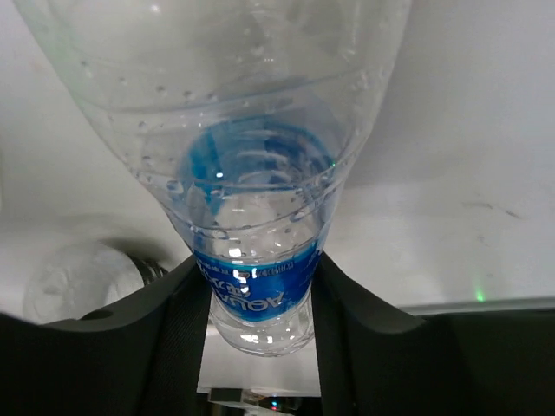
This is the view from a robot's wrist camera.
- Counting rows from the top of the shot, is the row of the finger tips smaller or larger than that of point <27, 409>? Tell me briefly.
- The row number is smaller for the finger tips.
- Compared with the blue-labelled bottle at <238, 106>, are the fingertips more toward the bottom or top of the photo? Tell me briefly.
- The fingertips are closer to the bottom edge than the blue-labelled bottle at <238, 106>.
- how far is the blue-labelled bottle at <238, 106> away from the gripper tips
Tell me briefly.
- My estimate: 62 mm.
